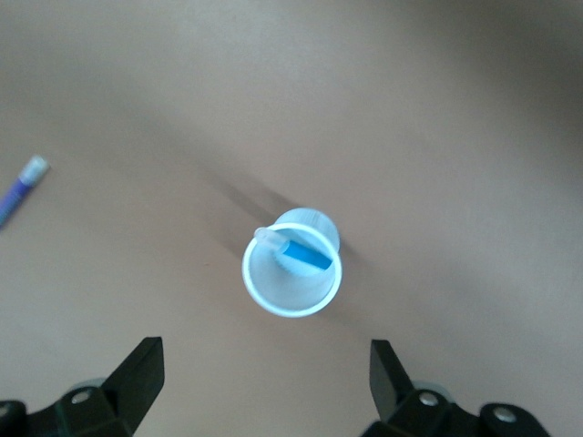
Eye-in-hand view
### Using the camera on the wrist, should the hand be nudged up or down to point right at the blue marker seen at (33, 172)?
up

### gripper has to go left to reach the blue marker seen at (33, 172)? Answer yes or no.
yes

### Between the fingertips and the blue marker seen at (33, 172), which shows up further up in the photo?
the blue marker seen at (33, 172)

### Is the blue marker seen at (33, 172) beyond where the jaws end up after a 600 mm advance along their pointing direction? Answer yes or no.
no

